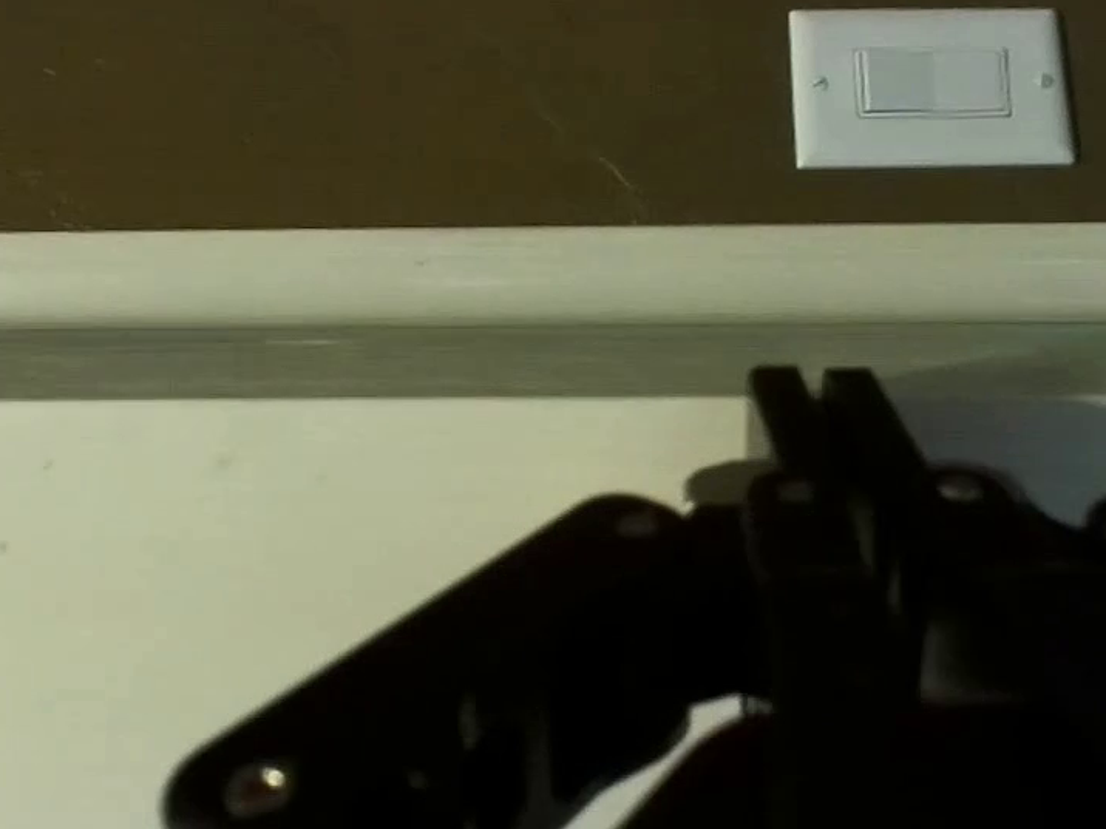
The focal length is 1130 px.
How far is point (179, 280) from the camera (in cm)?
47.4
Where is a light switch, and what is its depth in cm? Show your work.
Pixel: (926, 84)
Edge pixels: (792, 89), (1065, 86)
Apparent size = sqrt((1065 - 792)^2 + (89 - 86)^2) = 273 px
Actual size ≈ 12.3 cm
Depth = focal length * actual size / apparent size = 1130 * 12.3 / 273 = 50.9 cm
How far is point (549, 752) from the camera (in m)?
0.122
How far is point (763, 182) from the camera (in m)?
0.497
